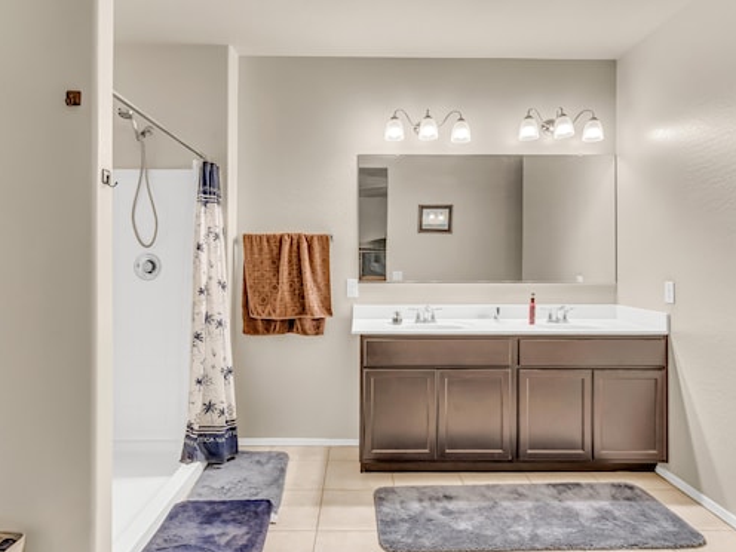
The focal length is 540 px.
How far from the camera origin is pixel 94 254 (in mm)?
1570

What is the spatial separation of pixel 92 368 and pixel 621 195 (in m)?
3.32

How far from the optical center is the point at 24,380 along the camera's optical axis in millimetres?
1573

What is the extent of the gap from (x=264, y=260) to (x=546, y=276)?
6.14ft

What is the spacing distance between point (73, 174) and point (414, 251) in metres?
2.34

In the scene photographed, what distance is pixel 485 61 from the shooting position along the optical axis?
3.66 meters

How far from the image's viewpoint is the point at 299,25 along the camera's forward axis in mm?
3161

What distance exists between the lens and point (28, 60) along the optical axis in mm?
1563

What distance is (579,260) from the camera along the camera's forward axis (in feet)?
11.9

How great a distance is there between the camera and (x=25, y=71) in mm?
1562

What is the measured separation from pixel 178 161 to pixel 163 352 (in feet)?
4.02

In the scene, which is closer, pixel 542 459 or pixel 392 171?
pixel 542 459

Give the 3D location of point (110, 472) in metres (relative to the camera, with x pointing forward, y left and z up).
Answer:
(1.68, 0.80, -0.61)

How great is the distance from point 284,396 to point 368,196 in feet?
4.75

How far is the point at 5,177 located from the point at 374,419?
2142mm

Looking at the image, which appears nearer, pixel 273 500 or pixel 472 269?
pixel 273 500

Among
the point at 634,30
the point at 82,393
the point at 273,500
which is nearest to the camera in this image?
the point at 82,393

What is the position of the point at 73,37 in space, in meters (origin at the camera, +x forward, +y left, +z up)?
(1.56, 0.83, 0.67)

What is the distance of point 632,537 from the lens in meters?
2.37

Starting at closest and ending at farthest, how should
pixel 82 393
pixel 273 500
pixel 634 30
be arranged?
pixel 82 393 < pixel 273 500 < pixel 634 30

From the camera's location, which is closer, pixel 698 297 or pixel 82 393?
pixel 82 393

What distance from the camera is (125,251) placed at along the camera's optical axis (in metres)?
3.50

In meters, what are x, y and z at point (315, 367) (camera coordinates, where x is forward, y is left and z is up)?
(3.61, 0.35, -0.61)
